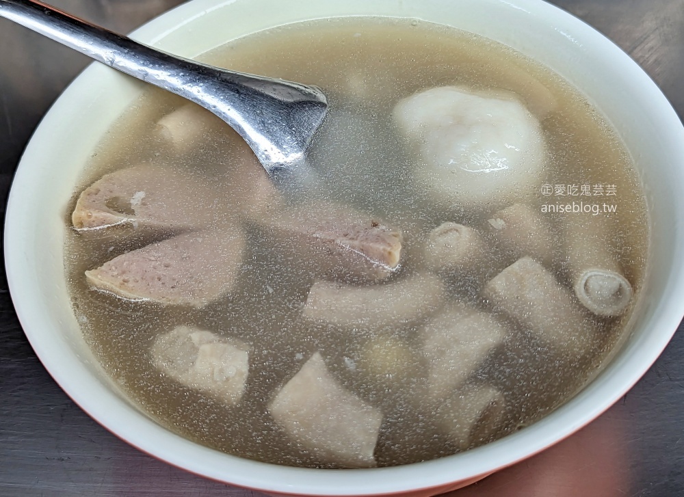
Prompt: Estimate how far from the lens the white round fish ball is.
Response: 8.1in from the camera.

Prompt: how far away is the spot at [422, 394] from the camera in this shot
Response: Its depth is about 7.1in.

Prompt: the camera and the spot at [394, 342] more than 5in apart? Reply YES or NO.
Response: YES

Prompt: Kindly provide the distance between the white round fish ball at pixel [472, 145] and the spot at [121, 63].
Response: Somewhere around 3.6in.

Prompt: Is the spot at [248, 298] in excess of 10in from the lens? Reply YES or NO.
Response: NO

